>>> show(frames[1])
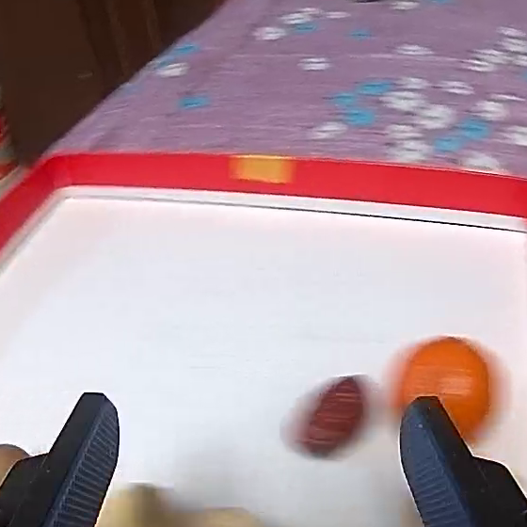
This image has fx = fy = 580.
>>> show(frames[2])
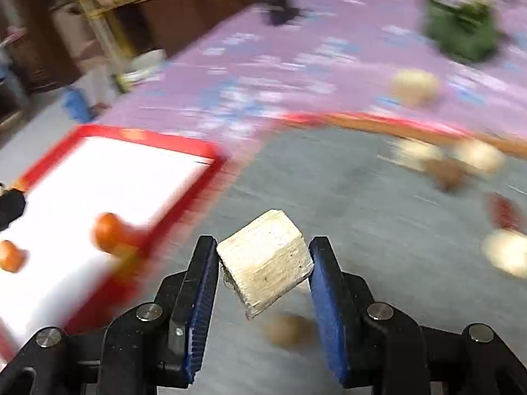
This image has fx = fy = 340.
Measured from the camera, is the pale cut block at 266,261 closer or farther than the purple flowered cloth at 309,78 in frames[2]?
closer

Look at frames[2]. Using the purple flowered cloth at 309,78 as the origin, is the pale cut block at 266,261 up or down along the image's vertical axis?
down

